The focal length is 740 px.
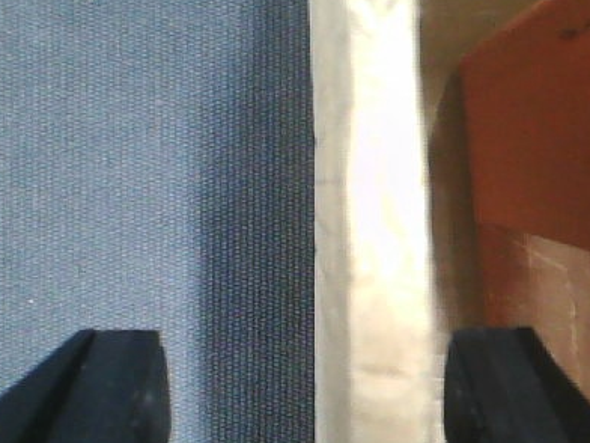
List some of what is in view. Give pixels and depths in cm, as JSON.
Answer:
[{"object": "pale cardboard wall", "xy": [360, 213], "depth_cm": 7.5}]

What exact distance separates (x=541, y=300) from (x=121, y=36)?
0.547 feet

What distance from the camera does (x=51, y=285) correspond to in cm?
25.9

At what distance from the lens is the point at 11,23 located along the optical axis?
0.257 m

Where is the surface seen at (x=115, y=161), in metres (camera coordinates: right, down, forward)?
(-0.063, -0.021, 0.260)

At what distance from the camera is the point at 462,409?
99 millimetres

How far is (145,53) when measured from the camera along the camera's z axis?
10.26 inches

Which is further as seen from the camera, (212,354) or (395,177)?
(212,354)

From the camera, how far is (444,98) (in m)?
0.256

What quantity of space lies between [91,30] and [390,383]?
0.710ft

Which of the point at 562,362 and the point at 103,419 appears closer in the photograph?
the point at 103,419

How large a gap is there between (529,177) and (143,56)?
5.70 inches

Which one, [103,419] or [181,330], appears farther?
[181,330]

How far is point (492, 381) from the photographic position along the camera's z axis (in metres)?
0.097

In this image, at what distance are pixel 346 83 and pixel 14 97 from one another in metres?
0.211

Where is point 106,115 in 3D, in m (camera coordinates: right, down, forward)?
(-0.067, -0.037, 0.260)

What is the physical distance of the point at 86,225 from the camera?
260 mm

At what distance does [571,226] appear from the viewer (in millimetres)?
157
